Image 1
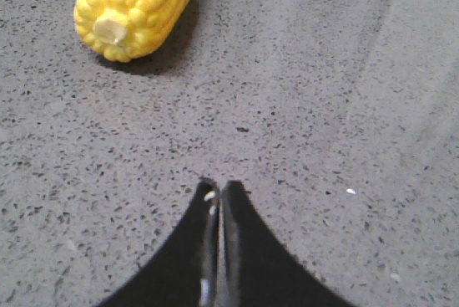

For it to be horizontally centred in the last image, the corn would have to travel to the right.
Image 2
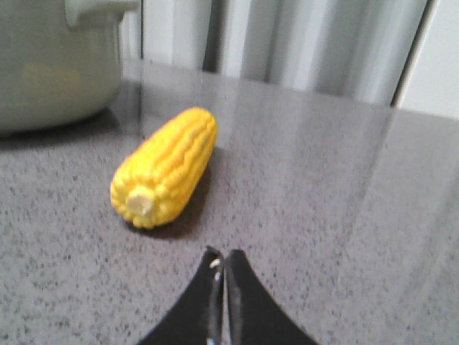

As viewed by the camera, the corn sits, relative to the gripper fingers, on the left.
